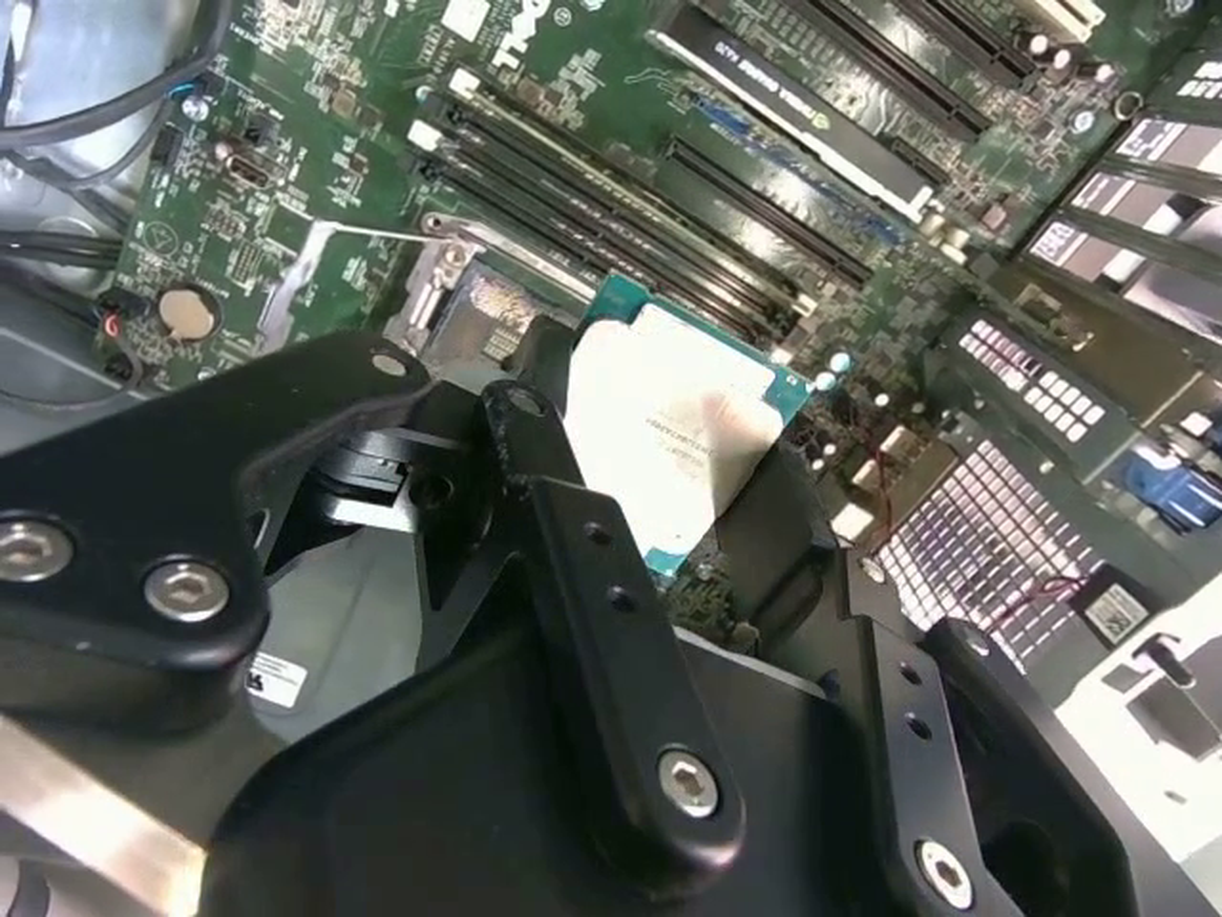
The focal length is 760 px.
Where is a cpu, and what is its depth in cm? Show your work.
Position in the image: (669, 430)
Edges: (572, 358), (741, 485)
Size in the image = sqrt((741 - 572)**2 + (485 - 358)**2) = 211 px
Actual size ~ 4.2 cm
Distance from the camera = focal length * actual size / size in the image = 760 * 4.2 / 211 = 15.1 cm
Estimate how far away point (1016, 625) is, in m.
0.226
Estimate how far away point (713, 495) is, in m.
0.151
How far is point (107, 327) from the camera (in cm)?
27.5
